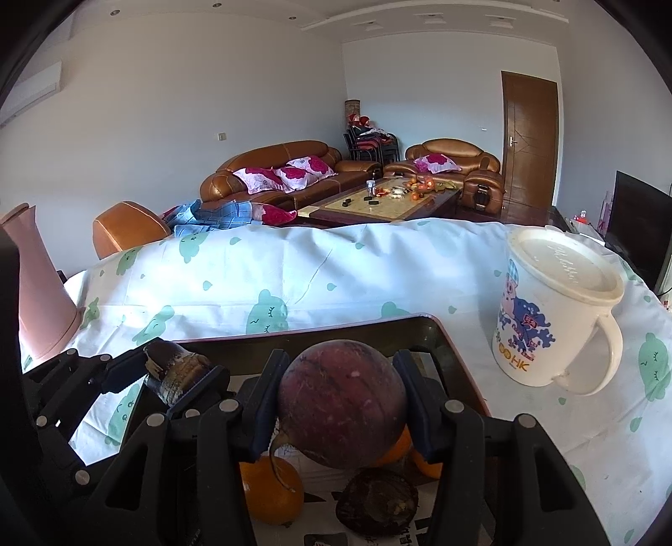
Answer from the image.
1. Pick the farther one: pixel [270, 264] or pixel [330, 165].
pixel [330, 165]
2. Where along the depth axis is pixel [498, 181], counting from the camera, in m? Number only.
2.44
3. Distance of pixel [195, 92] relative to pixel [330, 165], in m? Number only.
2.00
4. For this image, is pixel [263, 190] less than 2.8 m away from the camera? Write 1 for yes and 0 for no.
1
5. Is distance camera to pixel [195, 92] smaller than 4 m? Write 1 for yes and 0 for no.
1
6. Pixel [418, 90] — depth, in m? Number only.
2.99
7. Tell me the distance from the viewpoint to pixel [326, 221]. Use m. Number only.
1.47
